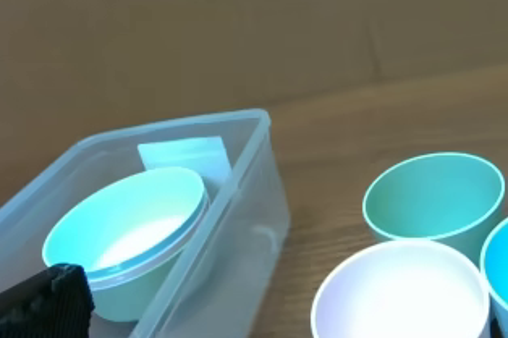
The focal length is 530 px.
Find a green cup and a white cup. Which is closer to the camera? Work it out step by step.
Green cup: pixel (436, 196), depth ≈ 32.6 cm
White cup: pixel (403, 301), depth ≈ 23.6 cm
Depths: 23.6 < 32.6
Answer: white cup
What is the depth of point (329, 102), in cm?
63.9
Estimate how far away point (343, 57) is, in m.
0.636
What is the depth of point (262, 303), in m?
0.364
